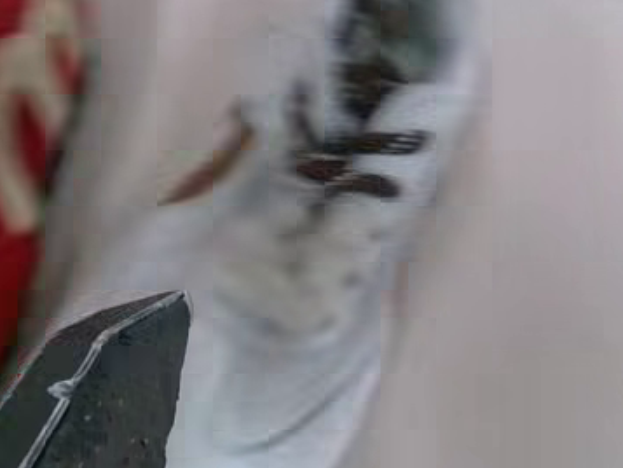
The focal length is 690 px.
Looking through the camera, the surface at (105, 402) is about 7.5 centimeters away.
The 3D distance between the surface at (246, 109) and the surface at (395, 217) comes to 4.9 centimeters.
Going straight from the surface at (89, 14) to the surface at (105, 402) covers 18.7 centimeters.
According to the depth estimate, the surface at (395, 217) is 15.6 centimeters from the camera.
